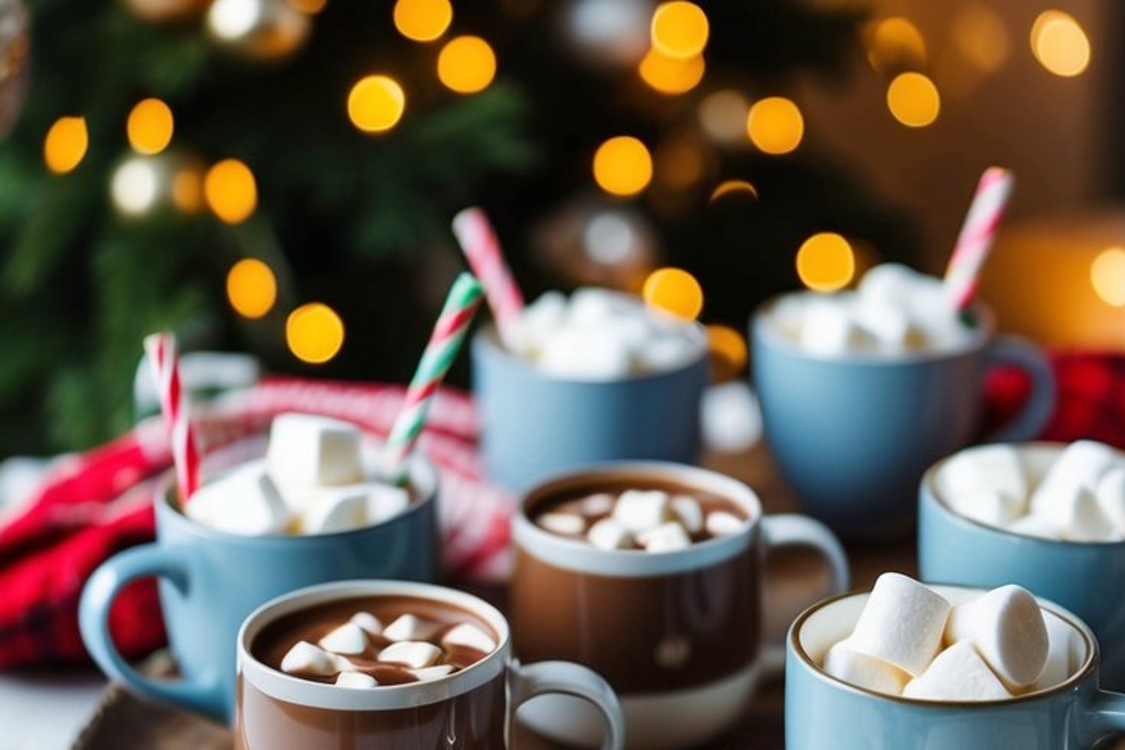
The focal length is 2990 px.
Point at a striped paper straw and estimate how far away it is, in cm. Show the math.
Position in the image: (432, 371)
Opposite edges: (389, 475), (472, 274)
Apparent span = sqrt((472 - 389)**2 + (475 - 274)**2) = 217 px
True span ~ 7.3 cm
Distance = focal length * true span / apparent span = 2990 * 7.3 / 217 = 100.6 cm
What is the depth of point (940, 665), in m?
0.86
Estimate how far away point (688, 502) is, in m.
1.01
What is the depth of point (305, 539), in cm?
96.2
